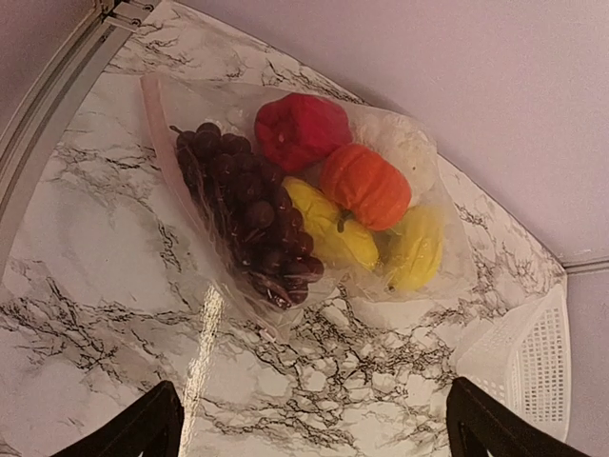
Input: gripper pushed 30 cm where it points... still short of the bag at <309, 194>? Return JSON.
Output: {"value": false}
